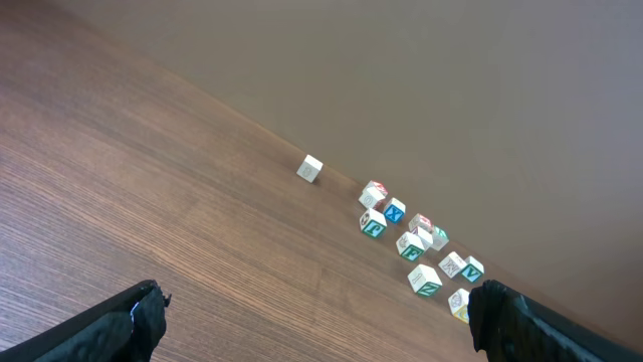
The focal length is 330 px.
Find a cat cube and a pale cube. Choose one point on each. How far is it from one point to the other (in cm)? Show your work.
Cat cube: pixel (308, 170), depth ≈ 53.6 cm
Pale cube: pixel (458, 300), depth ≈ 47.0 cm
Offset in the image plane ≈ 29.0 cm
Depth offset = 53.6 - 47.0 = 6.6 cm
Total distance = √(offset in the image plane² + depth offset²) = √(29.0² + 6.6²) = 29.7 cm
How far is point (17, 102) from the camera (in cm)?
33.2
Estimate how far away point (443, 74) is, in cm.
55.5
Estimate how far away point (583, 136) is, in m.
0.579
